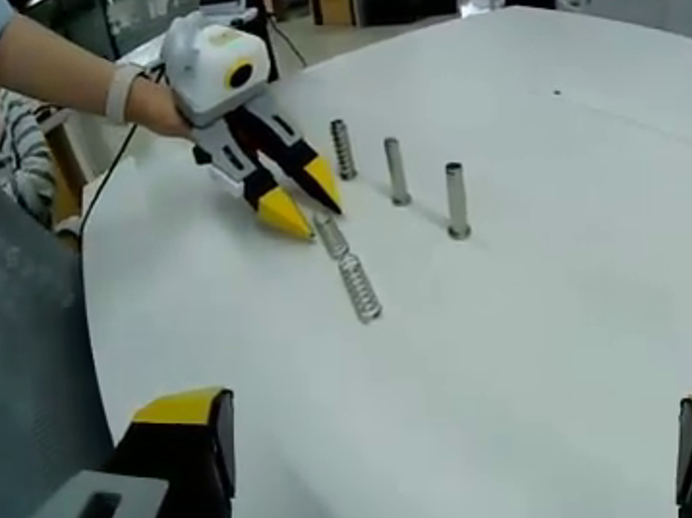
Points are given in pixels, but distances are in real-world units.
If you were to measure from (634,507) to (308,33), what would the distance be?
529.0 cm

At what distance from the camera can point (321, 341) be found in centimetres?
25.4

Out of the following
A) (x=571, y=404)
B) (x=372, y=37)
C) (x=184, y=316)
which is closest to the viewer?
(x=571, y=404)

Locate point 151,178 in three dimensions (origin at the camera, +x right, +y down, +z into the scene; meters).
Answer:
(-0.276, -0.101, 0.519)

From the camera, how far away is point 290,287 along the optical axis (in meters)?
0.297

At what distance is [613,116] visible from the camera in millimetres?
376

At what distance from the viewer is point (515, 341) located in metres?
0.216

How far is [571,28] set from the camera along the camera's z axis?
0.706 metres

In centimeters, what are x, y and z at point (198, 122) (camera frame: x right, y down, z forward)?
(-12.4, -10.4, 30.5)

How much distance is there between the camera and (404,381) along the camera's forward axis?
218 millimetres

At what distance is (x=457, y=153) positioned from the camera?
38.0 centimetres

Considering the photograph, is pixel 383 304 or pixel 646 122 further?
pixel 646 122

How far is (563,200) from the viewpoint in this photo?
0.293m

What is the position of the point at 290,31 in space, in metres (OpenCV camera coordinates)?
(-0.876, -2.934, 4.831)

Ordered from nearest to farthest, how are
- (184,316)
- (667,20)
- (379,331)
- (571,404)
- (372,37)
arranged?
(571,404) → (379,331) → (184,316) → (667,20) → (372,37)

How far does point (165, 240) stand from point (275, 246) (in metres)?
0.138

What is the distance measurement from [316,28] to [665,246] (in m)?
5.424

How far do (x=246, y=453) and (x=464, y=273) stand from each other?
17.9 cm

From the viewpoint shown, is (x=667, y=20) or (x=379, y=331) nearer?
(x=379, y=331)

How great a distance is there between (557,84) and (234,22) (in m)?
0.500

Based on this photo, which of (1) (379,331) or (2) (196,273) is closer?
(1) (379,331)

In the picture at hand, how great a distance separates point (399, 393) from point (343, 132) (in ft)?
0.770

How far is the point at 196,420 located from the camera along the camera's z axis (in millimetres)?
77
